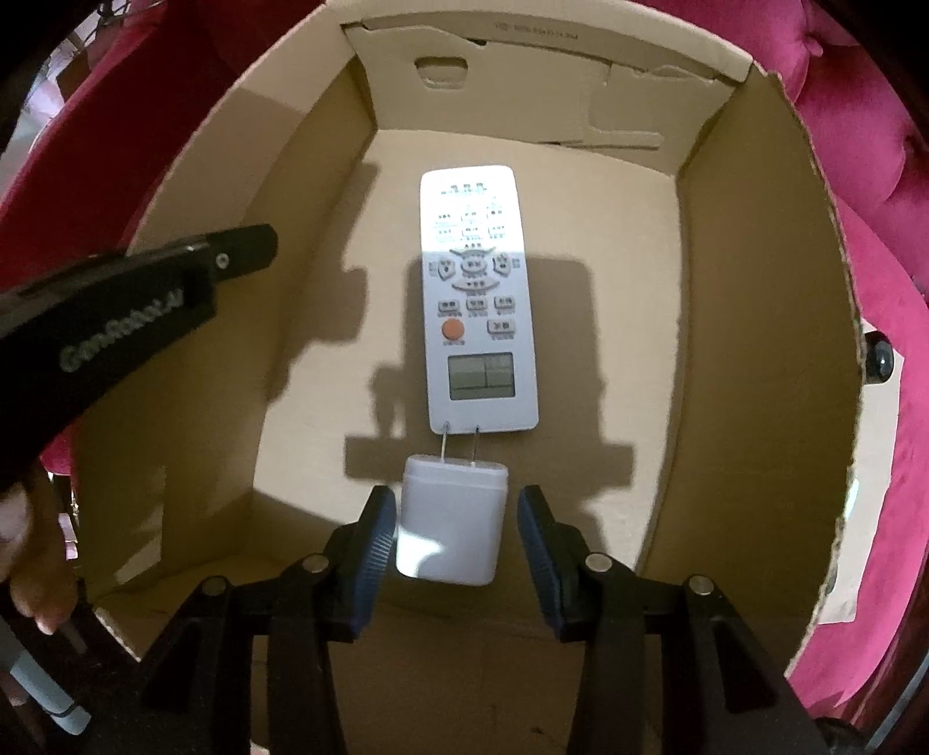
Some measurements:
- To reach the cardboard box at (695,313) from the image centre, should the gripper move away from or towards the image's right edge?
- towards
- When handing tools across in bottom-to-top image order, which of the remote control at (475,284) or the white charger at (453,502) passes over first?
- the white charger
